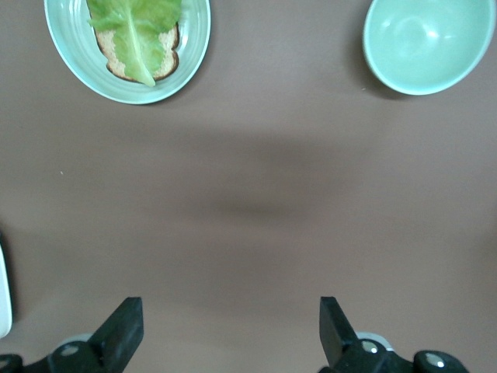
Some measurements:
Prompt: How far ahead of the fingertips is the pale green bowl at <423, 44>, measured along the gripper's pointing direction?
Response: Approximately 21.1 cm.

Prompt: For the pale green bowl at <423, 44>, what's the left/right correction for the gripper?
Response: 21.6 cm to the right to line up with the pale green bowl at <423, 44>.

